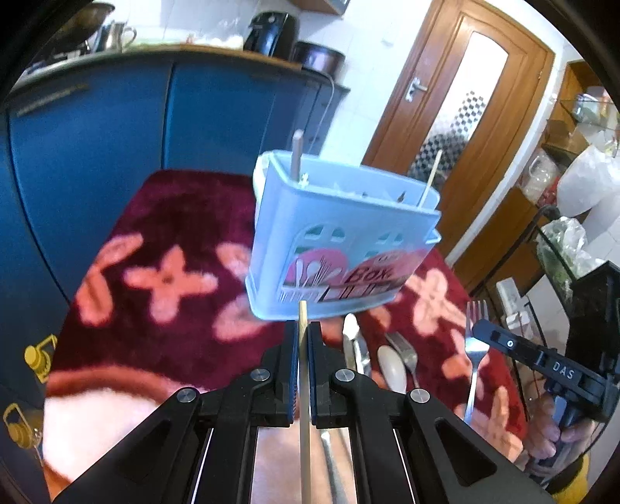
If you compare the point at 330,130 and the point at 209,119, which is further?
the point at 330,130

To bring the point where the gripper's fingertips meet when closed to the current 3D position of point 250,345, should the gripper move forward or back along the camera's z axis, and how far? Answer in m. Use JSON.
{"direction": "forward", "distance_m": 0.064}

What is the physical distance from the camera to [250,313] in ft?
0.735

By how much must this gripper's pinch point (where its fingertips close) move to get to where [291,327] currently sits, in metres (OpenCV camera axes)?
(-0.006, -0.005, -0.018)

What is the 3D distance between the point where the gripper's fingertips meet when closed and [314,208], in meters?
0.072

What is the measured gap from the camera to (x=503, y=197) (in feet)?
3.456

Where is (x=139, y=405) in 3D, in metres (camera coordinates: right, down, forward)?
(-0.121, 0.102, 0.121)

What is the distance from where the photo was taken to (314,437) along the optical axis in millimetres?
149

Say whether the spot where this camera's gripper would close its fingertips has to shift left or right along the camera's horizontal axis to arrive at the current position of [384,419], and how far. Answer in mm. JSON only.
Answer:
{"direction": "right", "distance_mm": 23}

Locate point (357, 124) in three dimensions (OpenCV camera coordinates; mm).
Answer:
(335, -907, 1328)

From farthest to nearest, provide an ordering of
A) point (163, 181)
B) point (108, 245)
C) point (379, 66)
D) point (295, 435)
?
1. point (379, 66)
2. point (163, 181)
3. point (108, 245)
4. point (295, 435)

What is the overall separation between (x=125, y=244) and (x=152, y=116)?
1.203ft

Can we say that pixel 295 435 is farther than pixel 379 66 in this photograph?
No

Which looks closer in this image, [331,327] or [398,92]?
[331,327]

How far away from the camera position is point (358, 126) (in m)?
1.334

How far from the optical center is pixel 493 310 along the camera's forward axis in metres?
0.414

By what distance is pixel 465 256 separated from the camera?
1316mm

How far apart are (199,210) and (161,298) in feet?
0.511

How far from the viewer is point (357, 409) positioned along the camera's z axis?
0.062 meters

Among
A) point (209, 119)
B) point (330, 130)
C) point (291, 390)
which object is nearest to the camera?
point (291, 390)

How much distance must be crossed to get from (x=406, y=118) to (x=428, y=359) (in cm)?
145.5

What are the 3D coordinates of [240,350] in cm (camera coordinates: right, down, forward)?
(-5.4, 7.2, 18.8)

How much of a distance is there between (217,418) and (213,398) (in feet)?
0.041

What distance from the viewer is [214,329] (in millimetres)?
195

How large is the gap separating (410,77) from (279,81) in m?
0.905

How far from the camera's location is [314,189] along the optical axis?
0.450 feet

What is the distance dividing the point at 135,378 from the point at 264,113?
0.896 m
